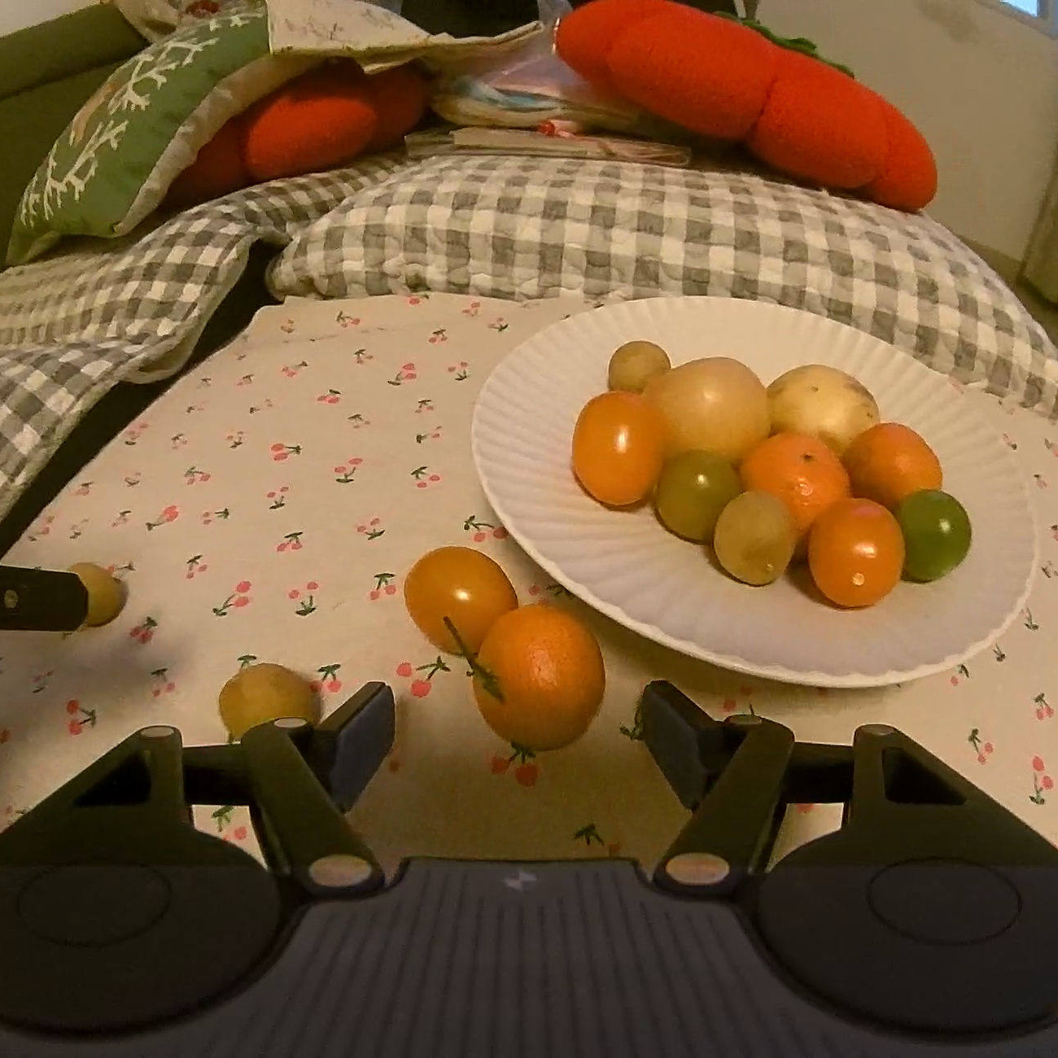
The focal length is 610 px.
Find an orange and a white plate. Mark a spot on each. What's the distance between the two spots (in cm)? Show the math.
Orange: pixel (538, 666), depth ≈ 14.8 cm
White plate: pixel (660, 585), depth ≈ 16.7 cm
Difference in the image plane ≈ 4.0 cm
Depth difference = 16.7 − 14.8 = 1.9 cm
Distance = √(difference in the image plane² + depth difference²) = √(4.0² + 1.9²) = 4.4 cm
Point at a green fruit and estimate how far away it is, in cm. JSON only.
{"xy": [936, 523], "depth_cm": 14.7}
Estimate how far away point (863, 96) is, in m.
0.32
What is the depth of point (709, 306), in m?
0.26
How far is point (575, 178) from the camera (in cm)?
35.1
